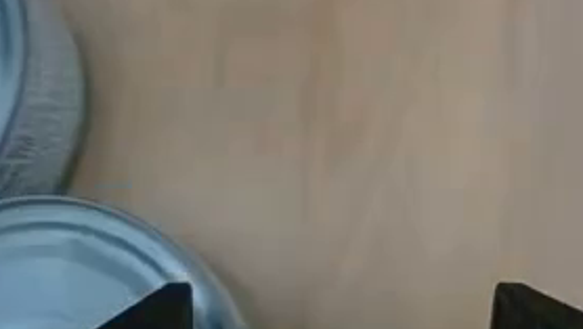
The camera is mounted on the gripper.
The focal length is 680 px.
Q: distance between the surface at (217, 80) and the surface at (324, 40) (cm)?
Approx. 3 centimetres.

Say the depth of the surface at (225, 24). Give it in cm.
Approx. 17 centimetres.

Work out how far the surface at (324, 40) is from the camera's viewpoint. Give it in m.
Approx. 0.16 metres.

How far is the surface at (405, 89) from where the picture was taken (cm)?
Approx. 16 centimetres.

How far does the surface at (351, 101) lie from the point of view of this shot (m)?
Approx. 0.16 metres.

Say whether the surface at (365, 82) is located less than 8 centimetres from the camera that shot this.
No.

